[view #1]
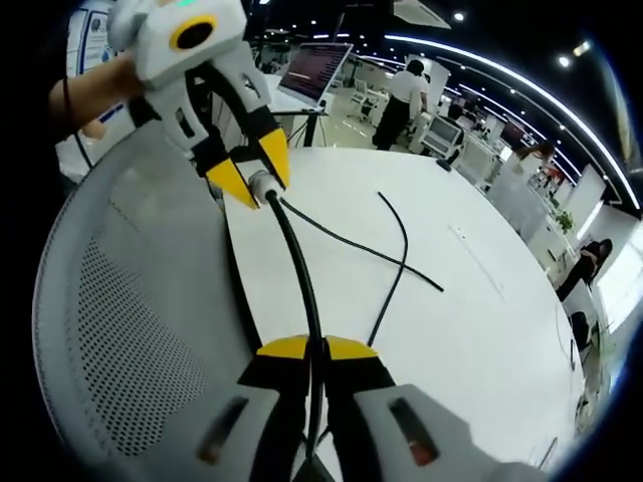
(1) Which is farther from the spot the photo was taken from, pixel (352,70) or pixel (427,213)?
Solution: pixel (352,70)
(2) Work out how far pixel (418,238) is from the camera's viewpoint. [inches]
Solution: 18.5
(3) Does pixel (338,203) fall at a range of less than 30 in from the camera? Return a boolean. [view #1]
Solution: True
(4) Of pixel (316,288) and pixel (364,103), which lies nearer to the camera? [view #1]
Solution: pixel (316,288)
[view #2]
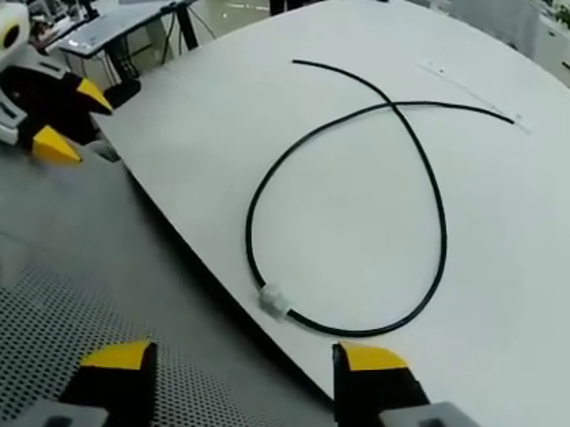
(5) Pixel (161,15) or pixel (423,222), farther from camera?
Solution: pixel (161,15)
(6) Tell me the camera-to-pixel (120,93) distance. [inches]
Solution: 19.2
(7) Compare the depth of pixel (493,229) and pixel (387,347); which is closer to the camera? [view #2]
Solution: pixel (387,347)
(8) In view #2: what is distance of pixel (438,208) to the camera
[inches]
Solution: 12.1
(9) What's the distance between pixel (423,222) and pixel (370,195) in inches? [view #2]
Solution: 2.8
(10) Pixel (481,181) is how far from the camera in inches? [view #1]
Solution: 69.6
